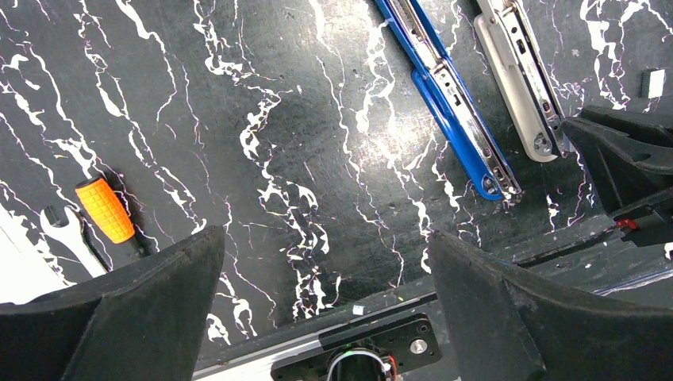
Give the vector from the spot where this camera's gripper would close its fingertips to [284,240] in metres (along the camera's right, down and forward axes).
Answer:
(-0.045, 0.031, 0.205)

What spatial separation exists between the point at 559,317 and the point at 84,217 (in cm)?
39.5

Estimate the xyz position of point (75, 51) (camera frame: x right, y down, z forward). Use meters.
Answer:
(-0.215, -0.120, 0.286)

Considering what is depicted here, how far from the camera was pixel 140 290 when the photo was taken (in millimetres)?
85

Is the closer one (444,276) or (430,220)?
(444,276)

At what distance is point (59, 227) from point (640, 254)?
619 millimetres

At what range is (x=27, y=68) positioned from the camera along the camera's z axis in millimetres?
289

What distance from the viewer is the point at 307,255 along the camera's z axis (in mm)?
362

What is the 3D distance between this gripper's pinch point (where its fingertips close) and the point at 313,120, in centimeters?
18.6

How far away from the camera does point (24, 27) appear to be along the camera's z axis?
279mm

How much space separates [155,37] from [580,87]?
0.382 m

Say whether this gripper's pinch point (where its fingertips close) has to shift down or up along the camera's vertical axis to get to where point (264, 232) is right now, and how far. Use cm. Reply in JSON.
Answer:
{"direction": "down", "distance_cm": 2.2}

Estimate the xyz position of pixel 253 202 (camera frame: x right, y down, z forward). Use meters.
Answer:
(-0.076, 0.009, 0.339)

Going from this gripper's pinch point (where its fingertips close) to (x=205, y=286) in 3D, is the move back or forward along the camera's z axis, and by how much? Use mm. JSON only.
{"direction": "back", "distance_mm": 21}

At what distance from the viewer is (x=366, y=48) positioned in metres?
0.296

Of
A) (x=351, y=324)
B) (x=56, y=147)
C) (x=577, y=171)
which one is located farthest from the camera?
(x=351, y=324)

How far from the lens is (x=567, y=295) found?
0.253ft

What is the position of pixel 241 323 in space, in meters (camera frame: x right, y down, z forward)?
(-0.100, 0.147, 0.388)

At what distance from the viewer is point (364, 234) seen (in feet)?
1.167

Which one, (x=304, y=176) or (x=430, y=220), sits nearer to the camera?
(x=304, y=176)

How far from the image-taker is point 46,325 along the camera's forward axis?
2.23 inches

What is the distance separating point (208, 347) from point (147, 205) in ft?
0.598

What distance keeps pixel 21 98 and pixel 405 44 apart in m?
0.335

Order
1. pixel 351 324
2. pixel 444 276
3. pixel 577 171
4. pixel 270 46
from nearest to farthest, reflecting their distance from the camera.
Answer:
pixel 444 276 < pixel 270 46 < pixel 577 171 < pixel 351 324

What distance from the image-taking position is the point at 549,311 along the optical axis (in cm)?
6.8

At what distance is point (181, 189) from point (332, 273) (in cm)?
17.7

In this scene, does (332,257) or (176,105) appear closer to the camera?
(176,105)
